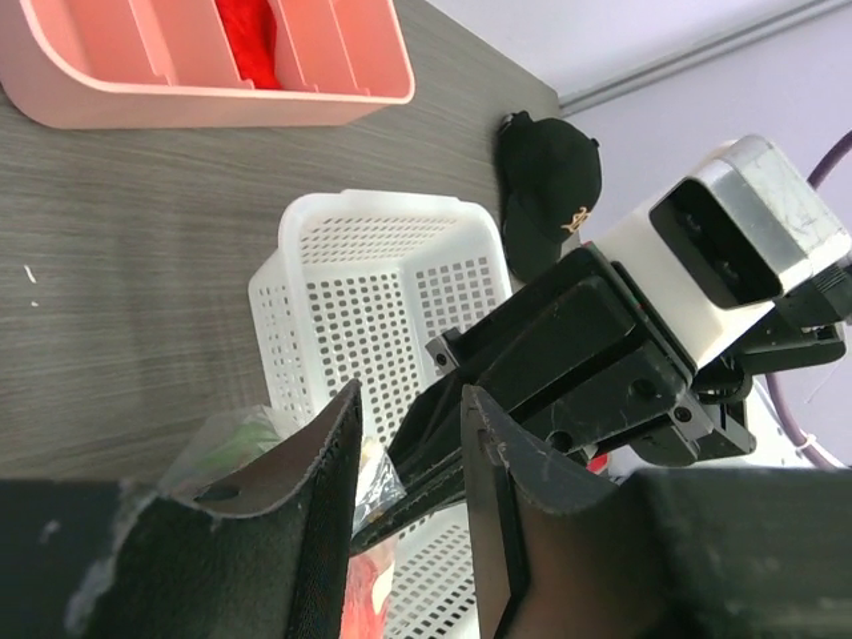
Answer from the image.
Input: Tell me if the white perforated basket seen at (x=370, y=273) is further right than the fingers. (yes/no)
Output: No.
Input: Does the pink tray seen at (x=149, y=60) appear on the left or right relative to the tool tip?
Output: Left.
Input: What's the remaining forward stroke to the white perforated basket?
Output: Approx. 28.5 cm.
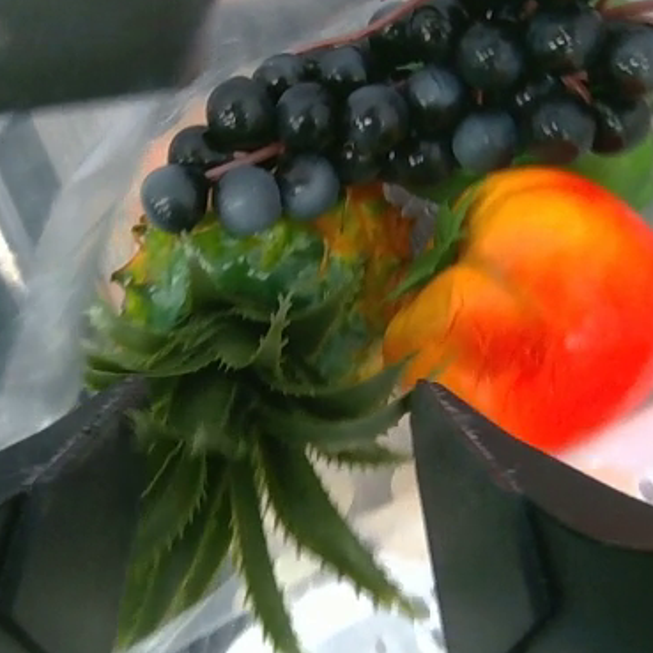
Input: Tell me if the orange-red tomato seen at (x=549, y=322) is further right than the fingers. (yes/no)
Output: Yes.
Input: What's the remaining forward stroke to the pineapple seen at (x=250, y=331)?
Output: Approx. 2.6 cm.
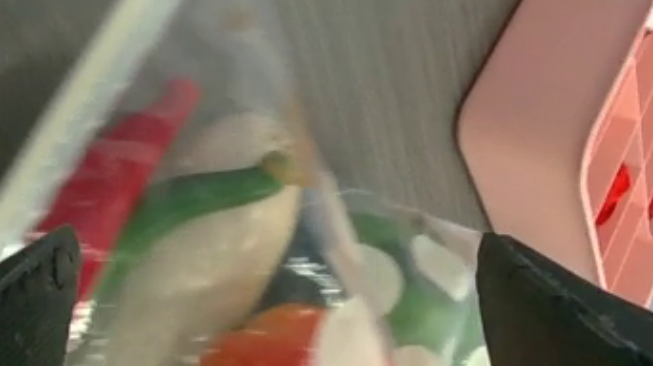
Input: Tell me if the pink tray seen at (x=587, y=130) is further right than the fingers. (yes/no)
Output: Yes.
Input: What's the remaining forward stroke to the pink tray?
Output: Approx. 17.2 cm.
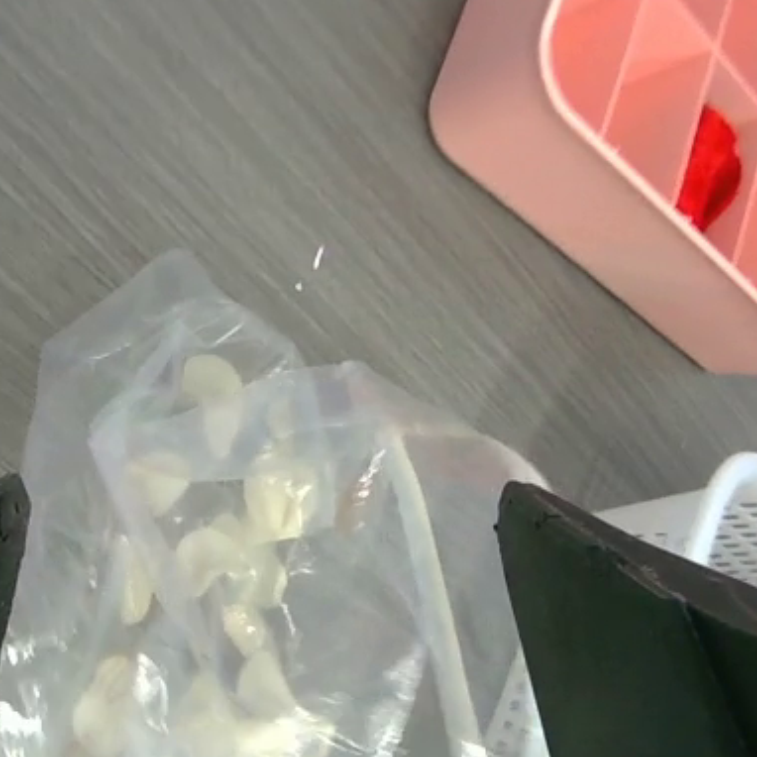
Input: Tell me if the pink compartment tray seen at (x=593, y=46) is further right than the fingers. (yes/no)
Output: Yes.
Input: What's the remaining forward stroke to the pink compartment tray?
Output: Approx. 29.6 cm.
